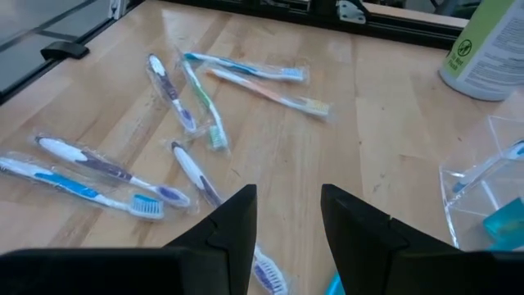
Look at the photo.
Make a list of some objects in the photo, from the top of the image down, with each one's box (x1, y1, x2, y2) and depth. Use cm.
1. green and white canister: [439, 0, 524, 101], 36.6 cm
2. blue toothbrush: [184, 52, 306, 82], 38.2 cm
3. purple toothbrush: [148, 54, 196, 134], 36.0 cm
4. green toothbrush: [182, 60, 228, 150], 29.4 cm
5. clear plastic container: [440, 116, 524, 251], 25.2 cm
6. purple toothbrush: [35, 136, 191, 208], 26.0 cm
7. purple toothbrush: [171, 141, 288, 295], 19.6 cm
8. blue toothbrush: [0, 157, 164, 220], 22.4 cm
9. teal plastic object: [483, 197, 524, 251], 23.2 cm

